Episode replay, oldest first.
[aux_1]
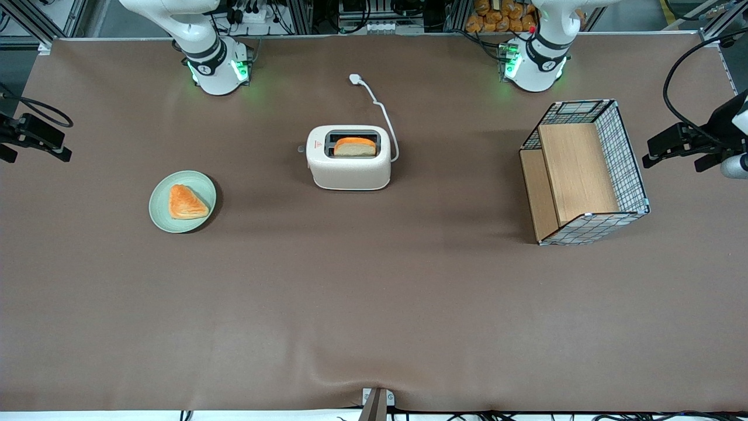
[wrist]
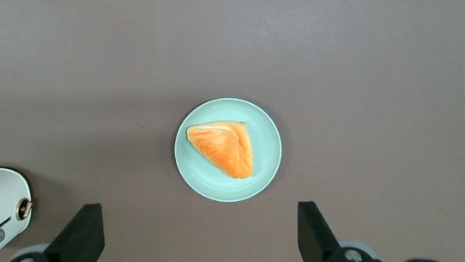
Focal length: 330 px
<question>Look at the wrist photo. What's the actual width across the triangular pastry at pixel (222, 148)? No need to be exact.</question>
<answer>Looks like 102 mm.</answer>
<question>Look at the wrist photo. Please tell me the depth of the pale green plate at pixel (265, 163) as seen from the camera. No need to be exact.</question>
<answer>Maybe 641 mm.</answer>
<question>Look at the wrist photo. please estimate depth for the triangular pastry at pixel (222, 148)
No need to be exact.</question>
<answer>That's 611 mm.</answer>
